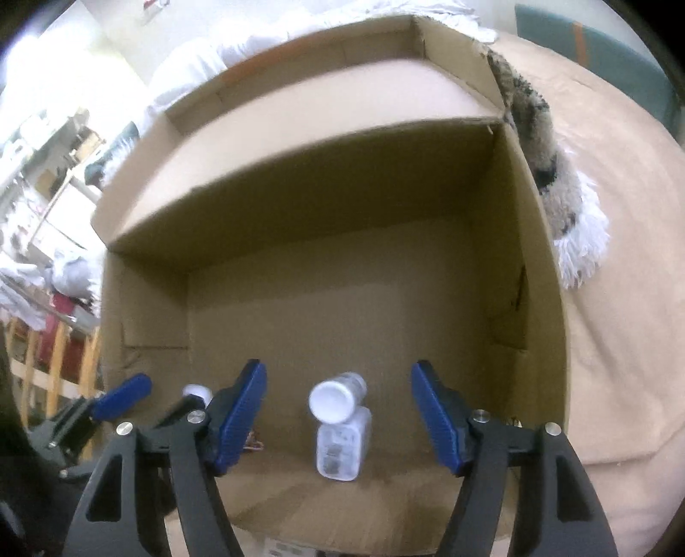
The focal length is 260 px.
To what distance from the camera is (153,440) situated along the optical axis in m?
0.06

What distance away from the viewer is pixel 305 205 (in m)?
0.15

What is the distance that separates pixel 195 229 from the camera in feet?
0.52

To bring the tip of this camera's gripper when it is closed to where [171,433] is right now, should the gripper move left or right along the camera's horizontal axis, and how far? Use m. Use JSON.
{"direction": "left", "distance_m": 0.053}

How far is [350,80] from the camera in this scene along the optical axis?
14.2 cm

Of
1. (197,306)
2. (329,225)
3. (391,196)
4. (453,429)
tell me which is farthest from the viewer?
(197,306)

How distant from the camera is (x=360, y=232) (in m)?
0.20

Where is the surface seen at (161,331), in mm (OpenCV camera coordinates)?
(-169, 32, 205)

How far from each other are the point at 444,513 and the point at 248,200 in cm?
20.1

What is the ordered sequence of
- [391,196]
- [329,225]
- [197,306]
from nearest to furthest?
[391,196]
[329,225]
[197,306]

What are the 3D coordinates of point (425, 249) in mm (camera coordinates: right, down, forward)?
(62, -35, 184)

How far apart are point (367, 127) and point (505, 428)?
0.417 ft

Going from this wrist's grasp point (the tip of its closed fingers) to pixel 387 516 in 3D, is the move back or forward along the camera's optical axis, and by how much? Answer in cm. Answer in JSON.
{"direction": "back", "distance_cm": 2.8}

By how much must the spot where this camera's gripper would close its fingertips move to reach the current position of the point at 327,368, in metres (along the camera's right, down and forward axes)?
(-0.011, 0.017, 0.064)

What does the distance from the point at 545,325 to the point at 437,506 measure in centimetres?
10.6

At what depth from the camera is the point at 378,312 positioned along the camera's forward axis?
18.9cm

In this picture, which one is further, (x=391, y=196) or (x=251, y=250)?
(x=251, y=250)

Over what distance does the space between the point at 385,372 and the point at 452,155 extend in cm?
14.4

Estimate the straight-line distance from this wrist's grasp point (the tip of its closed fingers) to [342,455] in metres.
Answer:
0.06

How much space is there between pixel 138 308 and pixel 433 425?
23.7 centimetres

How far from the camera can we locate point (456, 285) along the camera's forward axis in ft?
0.57

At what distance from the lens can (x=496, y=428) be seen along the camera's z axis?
0.06 m

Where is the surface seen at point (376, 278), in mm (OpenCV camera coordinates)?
(26, -14, 192)

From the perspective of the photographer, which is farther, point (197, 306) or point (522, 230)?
point (197, 306)

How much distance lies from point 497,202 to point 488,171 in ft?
0.06

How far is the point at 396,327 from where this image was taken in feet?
0.60

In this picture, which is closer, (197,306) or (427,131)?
(427,131)
